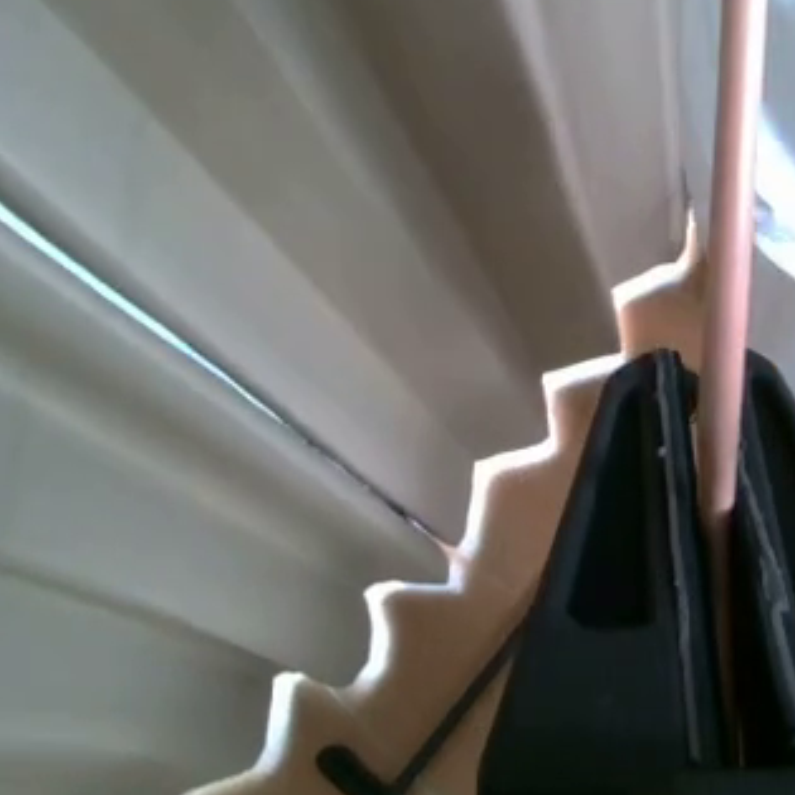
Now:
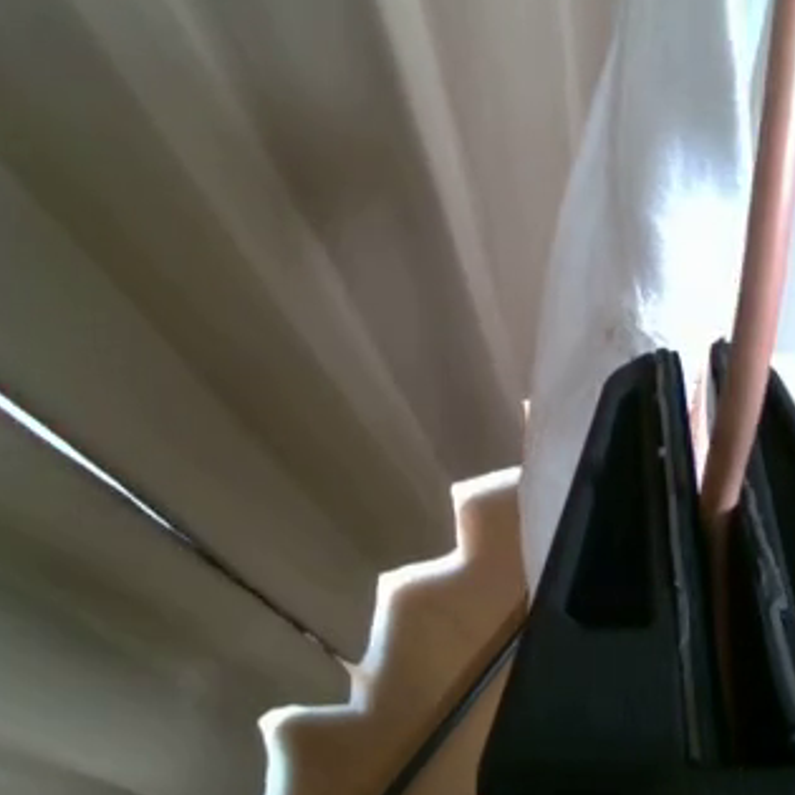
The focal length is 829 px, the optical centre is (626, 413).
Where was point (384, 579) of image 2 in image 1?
[480, 466]
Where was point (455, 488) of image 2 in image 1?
[546, 378]
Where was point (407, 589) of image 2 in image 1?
[502, 476]
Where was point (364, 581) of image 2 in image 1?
[461, 468]
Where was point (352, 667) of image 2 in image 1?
[450, 549]
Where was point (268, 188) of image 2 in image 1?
[346, 66]
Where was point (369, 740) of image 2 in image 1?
[469, 616]
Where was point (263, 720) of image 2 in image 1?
[368, 592]
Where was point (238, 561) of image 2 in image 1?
[341, 447]
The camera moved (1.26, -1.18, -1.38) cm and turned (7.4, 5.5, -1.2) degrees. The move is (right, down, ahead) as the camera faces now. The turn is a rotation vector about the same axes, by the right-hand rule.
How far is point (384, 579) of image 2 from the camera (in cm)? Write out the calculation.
In image 1: (480, 466)
Lens distortion: small
Corrected for the turn = (480, 466) rotated by (-7.4, -5.5, 1.2) degrees = (391, 573)
Shift in x = 391 - 384 = 7 px, too small to triangulate
Estimated depth ≈ 130.8 cm
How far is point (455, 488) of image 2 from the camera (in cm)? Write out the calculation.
In image 1: (546, 378)
Lens distortion: small
Corrected for the turn = (546, 378) rotated by (-7.4, -5.5, 1.2) degrees = (464, 483)
Shift in x = 464 - 455 = 9 px, too small to triangulate
Estimated depth ≈ 131.4 cm
